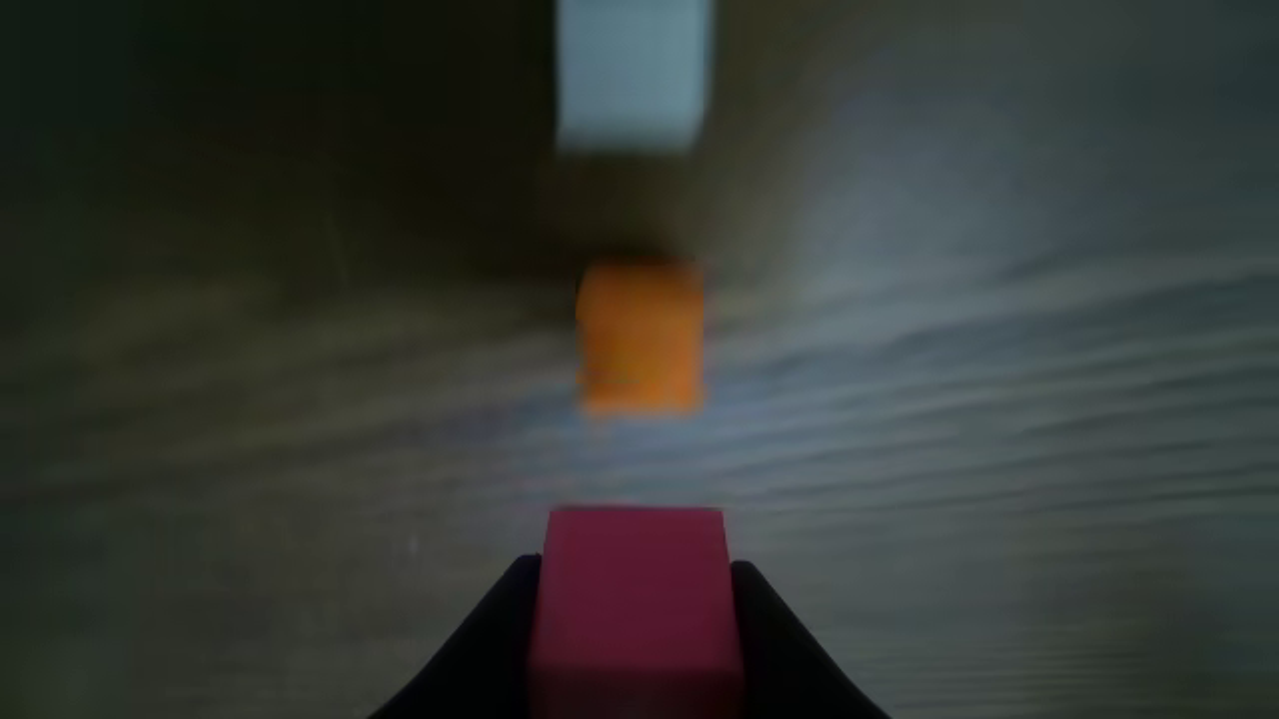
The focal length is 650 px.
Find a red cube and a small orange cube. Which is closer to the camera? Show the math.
Red cube: pixel (636, 652), depth ≈ 7.7 cm
Small orange cube: pixel (642, 316), depth ≈ 13.2 cm
Compare the depths: 7.7 < 13.2
Answer: red cube
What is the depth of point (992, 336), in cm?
15.7
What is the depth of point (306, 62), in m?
0.135
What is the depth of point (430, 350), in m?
0.162
